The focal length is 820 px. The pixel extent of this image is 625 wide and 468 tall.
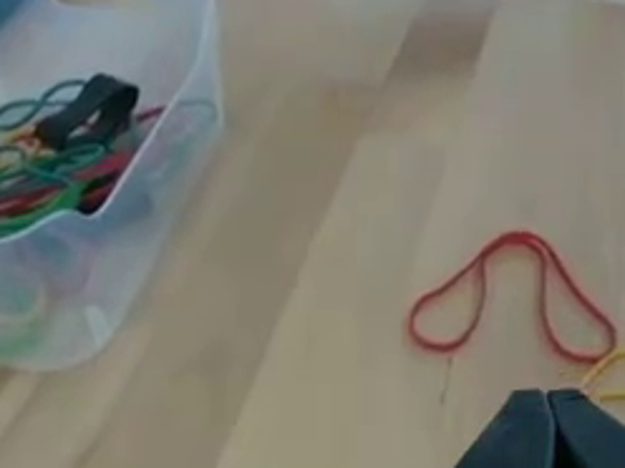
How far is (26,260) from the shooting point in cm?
29.4

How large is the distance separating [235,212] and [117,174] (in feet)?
0.18

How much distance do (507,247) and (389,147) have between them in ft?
0.30

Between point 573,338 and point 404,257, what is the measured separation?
0.08 metres

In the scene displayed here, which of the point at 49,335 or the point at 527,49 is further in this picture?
the point at 527,49

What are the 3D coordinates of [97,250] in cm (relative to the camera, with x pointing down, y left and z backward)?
(0.7, 7.9, -32.4)

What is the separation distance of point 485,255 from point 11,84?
0.926 feet

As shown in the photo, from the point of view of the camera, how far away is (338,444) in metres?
0.30

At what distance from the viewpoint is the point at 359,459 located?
0.30 m

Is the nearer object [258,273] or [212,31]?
[258,273]

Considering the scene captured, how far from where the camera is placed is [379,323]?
34.0 cm

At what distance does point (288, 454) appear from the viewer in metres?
0.30

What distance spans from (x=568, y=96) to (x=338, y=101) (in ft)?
0.42

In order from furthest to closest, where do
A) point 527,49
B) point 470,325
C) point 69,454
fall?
1. point 527,49
2. point 470,325
3. point 69,454

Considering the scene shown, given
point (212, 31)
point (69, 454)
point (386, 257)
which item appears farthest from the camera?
point (212, 31)

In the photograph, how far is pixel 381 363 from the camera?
0.33 m

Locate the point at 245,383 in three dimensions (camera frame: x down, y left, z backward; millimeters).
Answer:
(59, 25, -326)

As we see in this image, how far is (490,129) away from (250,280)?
15.6 centimetres

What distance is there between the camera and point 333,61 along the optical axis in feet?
1.58

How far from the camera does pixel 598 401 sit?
302 mm

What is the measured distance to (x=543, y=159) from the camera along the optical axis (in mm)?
406

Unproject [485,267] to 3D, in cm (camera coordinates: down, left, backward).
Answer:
(1.5, -7.7, -35.7)

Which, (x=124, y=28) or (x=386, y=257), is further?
(x=124, y=28)
